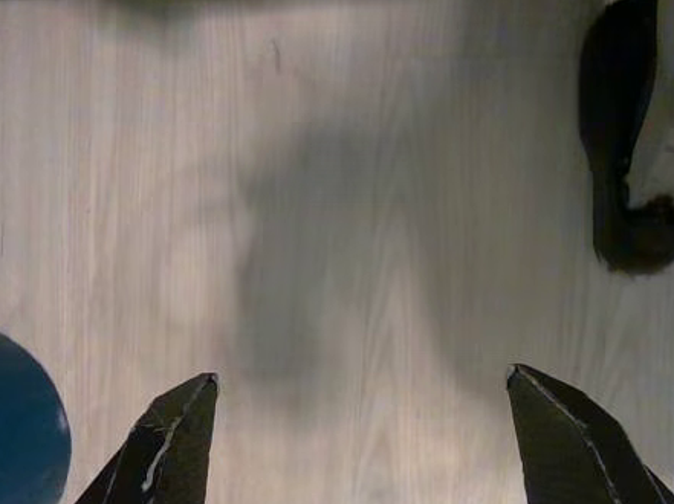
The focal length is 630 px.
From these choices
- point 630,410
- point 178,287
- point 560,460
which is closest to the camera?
point 560,460

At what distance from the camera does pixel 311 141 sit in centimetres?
52.8

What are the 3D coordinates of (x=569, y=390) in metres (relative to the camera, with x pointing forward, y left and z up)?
(0.099, -0.037, -0.022)

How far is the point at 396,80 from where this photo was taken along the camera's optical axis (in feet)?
1.668

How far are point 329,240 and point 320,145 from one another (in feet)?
0.260

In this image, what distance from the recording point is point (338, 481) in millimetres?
534

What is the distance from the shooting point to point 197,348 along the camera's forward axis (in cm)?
56.3

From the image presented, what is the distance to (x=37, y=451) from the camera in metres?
0.537

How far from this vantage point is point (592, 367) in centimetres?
47.8

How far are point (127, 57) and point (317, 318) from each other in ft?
0.965

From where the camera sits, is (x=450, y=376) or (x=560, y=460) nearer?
(x=560, y=460)

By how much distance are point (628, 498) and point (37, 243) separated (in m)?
0.625

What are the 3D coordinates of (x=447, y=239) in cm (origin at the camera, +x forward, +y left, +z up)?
(50.1, -8.7, 1.0)

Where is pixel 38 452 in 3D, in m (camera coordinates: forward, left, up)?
(0.539, 0.268, -0.181)

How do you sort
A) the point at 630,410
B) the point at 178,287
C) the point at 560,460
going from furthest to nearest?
the point at 178,287
the point at 630,410
the point at 560,460

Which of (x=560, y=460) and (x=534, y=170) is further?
(x=534, y=170)

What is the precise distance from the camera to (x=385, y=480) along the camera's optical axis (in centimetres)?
52.2

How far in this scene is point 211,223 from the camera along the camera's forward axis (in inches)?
21.84

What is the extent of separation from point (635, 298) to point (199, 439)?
1.452 feet

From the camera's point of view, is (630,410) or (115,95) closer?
(630,410)

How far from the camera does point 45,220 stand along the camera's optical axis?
60.2 centimetres

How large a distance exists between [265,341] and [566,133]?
0.297 metres
